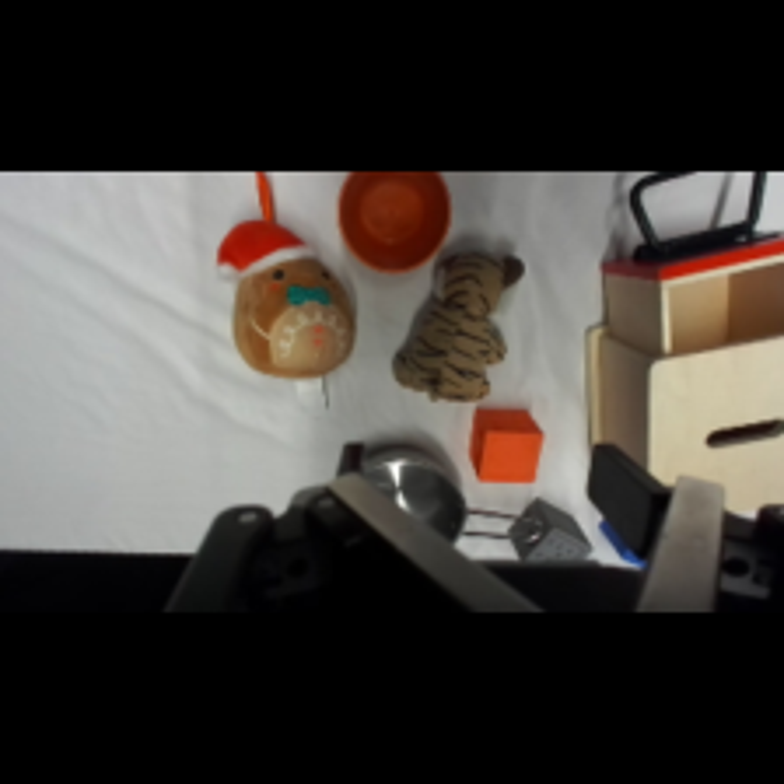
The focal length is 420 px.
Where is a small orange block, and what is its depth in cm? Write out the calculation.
Pixel: (509, 446)
Endpoints: (509, 411), (509, 481)
Size in pixels = 481 − 411 = 70 px
Physical size ≈ 6.9 cm
Depth = focal length × physical size ÷ size in pixels = 420 × 6.9 ÷ 70 = 41.4 cm
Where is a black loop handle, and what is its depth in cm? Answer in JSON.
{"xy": [656, 250], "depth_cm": 33.4}
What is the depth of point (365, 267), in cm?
38.4
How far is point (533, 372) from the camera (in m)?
0.424
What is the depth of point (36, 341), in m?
0.404
